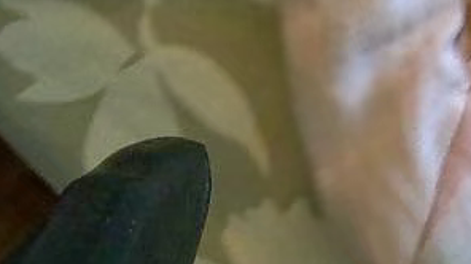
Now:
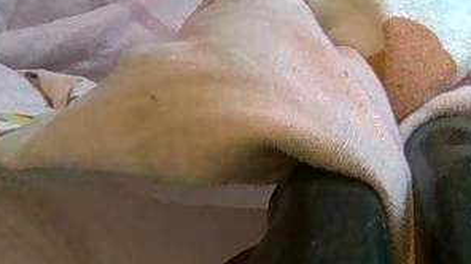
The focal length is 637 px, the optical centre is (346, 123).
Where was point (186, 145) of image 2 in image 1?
moved
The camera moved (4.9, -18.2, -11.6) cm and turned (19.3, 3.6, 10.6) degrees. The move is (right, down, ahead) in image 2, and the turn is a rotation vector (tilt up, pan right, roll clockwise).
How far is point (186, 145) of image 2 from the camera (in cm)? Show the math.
Match in image 1: it moved, so can't triangulate
Depth by eye ≈ 7.5 cm
